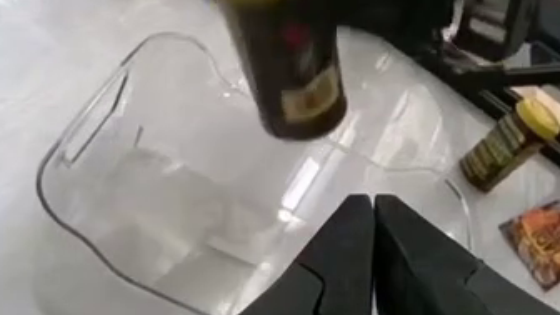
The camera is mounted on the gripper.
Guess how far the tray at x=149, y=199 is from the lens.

Somewhere near 40.4 centimeters.

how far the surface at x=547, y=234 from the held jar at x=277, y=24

About 48.3 centimeters.

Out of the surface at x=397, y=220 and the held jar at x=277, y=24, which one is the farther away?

It would be the held jar at x=277, y=24.

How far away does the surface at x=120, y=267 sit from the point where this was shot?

Maybe 36.3 centimeters.

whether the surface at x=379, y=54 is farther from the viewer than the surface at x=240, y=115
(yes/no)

Yes.

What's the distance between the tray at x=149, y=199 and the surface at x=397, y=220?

33.5 centimeters or so.

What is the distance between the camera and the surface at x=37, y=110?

It's 41.0 centimeters away.

